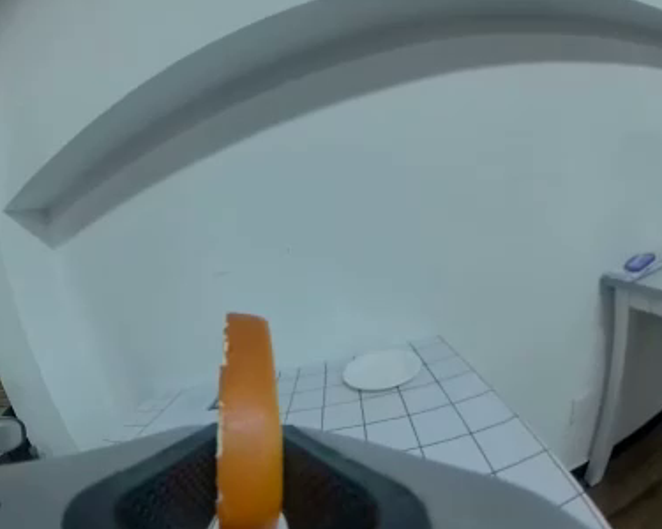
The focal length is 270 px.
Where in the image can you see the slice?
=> (x=246, y=425)
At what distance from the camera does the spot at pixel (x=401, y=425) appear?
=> 33.5 cm
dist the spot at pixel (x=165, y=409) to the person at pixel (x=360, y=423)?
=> I can't spot any person.
